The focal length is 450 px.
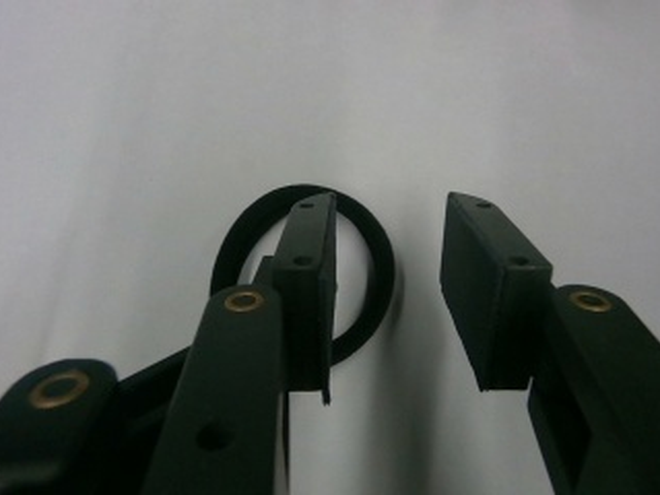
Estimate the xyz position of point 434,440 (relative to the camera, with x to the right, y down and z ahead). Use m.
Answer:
(0.025, 0.047, 0.107)

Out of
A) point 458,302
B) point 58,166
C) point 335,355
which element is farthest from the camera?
point 58,166

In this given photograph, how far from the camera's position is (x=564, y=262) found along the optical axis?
116mm

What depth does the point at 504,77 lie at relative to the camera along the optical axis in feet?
0.43

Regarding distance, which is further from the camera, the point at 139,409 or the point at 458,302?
the point at 458,302

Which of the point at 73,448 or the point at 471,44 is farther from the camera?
the point at 471,44

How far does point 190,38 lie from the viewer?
144 millimetres

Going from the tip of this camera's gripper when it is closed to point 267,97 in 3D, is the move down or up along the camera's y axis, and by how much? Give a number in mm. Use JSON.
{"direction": "up", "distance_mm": 40}

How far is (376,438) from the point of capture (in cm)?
10.8

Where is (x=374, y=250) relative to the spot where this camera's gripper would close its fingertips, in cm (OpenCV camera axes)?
(0.0, 0.5, 1.2)

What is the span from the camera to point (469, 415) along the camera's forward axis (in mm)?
107

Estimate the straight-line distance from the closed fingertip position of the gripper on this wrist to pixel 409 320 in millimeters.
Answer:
26

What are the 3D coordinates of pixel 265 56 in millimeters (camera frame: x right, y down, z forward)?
(-20, -59, 140)

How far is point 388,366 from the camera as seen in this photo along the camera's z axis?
0.11m

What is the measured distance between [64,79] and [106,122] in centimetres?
2.2

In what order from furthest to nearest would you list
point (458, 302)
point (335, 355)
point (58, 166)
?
point (58, 166)
point (335, 355)
point (458, 302)

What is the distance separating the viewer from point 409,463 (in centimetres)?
10.6

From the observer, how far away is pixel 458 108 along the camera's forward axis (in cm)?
13.1

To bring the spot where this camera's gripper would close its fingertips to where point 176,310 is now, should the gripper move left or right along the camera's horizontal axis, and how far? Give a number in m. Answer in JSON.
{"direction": "left", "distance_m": 0.052}

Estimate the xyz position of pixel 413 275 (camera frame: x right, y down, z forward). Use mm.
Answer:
(22, 7, 118)

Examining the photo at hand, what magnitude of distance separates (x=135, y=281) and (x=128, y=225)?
0.02 metres

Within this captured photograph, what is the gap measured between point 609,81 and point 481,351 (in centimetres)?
10.3

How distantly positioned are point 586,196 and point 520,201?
1.9cm

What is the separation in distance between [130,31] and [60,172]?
0.05 metres

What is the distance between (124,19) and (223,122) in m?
0.05

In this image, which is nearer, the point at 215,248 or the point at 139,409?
the point at 139,409

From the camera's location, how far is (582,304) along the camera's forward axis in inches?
2.73
